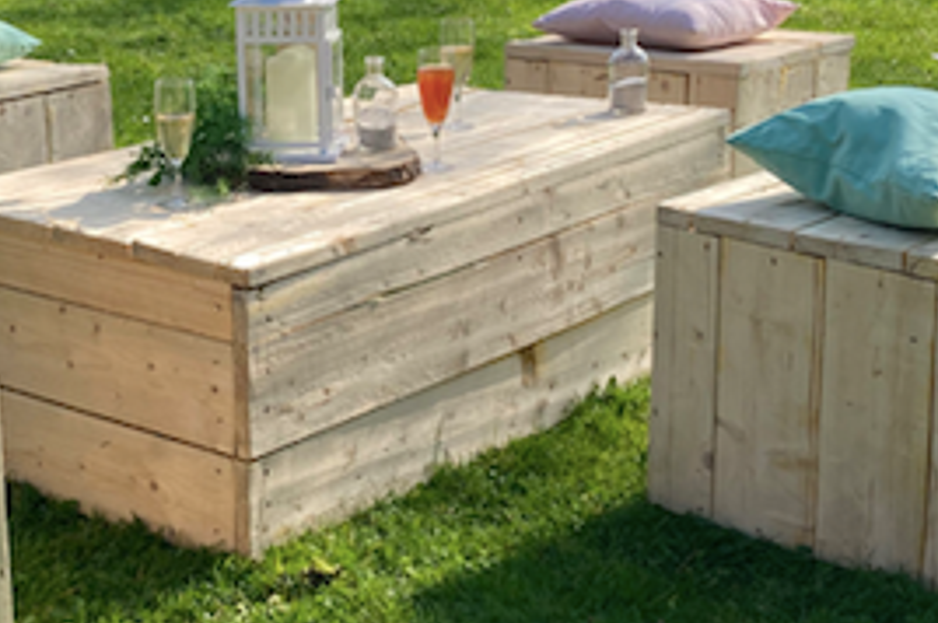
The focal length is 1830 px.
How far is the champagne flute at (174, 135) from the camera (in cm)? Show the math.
Edges: (176, 77), (176, 193)
Physical size ≈ 22.5 cm
Apparent size = 193 - 77 = 116 px
Distance from the camera = focal length · physical size / apparent size = 1830 · 22.5 / 116 = 355.0 cm
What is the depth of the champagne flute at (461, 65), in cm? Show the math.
Edges: (456, 17), (456, 120)
Physical size ≈ 22.5 cm
Apparent size = 120 - 17 = 103 px
Distance from the camera = focal length · physical size / apparent size = 1830 · 22.5 / 103 = 399.8 cm
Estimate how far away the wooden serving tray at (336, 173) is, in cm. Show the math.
Edges: (244, 178), (422, 168)
Physical size ≈ 35.3 cm
Apparent size = √((422 - 244)² + (178 - 168)²) = 178 px
Distance from the camera = focal length · physical size / apparent size = 1830 · 35.3 / 178 = 362.9 cm
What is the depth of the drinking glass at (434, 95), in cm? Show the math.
Edges: (435, 46), (435, 158)
Physical size ≈ 23.4 cm
Apparent size = 158 - 46 = 112 px
Distance from the camera = focal length · physical size / apparent size = 1830 · 23.4 / 112 = 382.3 cm
